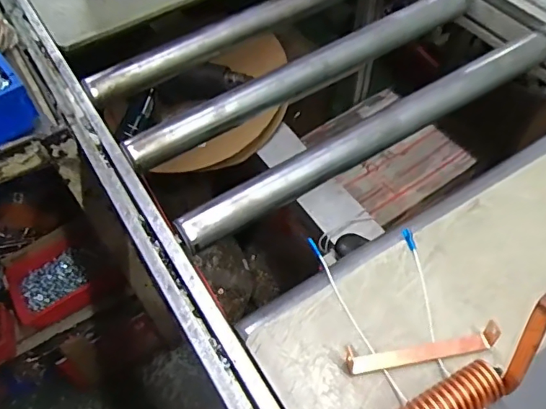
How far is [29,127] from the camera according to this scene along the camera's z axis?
61.0 cm

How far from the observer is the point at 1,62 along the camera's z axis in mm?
581

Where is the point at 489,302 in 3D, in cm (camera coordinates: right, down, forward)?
(21.0, 9.6, 48.3)

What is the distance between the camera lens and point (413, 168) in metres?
1.146

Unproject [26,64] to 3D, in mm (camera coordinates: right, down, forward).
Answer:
(-360, -205, 690)

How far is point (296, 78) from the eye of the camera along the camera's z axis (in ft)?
2.351

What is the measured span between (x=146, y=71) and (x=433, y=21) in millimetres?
467

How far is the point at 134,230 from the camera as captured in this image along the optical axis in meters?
0.525

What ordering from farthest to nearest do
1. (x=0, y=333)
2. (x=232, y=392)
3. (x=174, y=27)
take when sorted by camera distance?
(x=174, y=27) > (x=0, y=333) > (x=232, y=392)

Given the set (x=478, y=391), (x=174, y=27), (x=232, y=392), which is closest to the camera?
(x=478, y=391)

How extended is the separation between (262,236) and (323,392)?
781 millimetres

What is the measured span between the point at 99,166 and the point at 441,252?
404 mm

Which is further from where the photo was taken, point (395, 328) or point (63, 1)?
point (63, 1)

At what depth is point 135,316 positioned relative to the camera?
993 millimetres

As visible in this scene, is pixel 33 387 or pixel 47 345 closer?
pixel 47 345

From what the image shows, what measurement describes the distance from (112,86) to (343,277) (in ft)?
1.481

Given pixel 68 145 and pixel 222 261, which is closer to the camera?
pixel 68 145

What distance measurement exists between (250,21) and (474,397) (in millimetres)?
642

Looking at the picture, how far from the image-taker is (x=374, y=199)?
1.084 meters

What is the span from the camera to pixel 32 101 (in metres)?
0.600

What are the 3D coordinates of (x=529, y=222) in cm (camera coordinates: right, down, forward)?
(27.1, 1.9, 53.2)

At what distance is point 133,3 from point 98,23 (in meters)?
0.076

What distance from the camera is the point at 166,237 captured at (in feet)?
1.720
